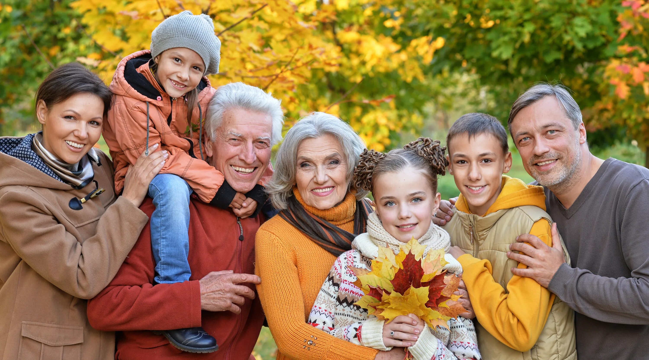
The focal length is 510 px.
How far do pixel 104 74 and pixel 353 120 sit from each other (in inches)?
137

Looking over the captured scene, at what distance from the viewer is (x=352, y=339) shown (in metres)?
2.62

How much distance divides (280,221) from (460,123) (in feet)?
3.91

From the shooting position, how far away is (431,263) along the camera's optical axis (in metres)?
2.29

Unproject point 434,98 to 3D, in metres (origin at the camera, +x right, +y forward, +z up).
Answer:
(1.87, 8.59, 1.38)

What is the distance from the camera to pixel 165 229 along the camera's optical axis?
278 cm

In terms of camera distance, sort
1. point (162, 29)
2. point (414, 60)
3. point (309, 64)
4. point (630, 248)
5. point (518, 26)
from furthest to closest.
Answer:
point (414, 60), point (518, 26), point (309, 64), point (162, 29), point (630, 248)

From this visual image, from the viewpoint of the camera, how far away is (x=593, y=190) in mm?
2758

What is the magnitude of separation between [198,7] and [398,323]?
2.66 metres

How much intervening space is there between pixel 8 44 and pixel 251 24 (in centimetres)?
681

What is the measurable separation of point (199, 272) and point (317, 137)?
1036 mm

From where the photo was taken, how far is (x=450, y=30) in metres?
6.22

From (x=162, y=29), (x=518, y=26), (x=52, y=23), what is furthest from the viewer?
(x=52, y=23)

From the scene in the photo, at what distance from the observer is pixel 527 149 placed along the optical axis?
9.37 feet

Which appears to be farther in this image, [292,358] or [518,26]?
[518,26]

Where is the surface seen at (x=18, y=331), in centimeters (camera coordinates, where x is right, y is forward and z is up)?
(-147, 245, -73)

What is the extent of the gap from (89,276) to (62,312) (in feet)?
0.87

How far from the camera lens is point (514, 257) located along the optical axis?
263 centimetres

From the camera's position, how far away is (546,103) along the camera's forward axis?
2.80 meters

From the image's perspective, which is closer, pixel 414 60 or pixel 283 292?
pixel 283 292

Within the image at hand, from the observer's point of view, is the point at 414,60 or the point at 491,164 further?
the point at 414,60

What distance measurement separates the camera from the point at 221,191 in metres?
3.03

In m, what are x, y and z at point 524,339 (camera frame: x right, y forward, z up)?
(0.97, 2.48, -0.77)
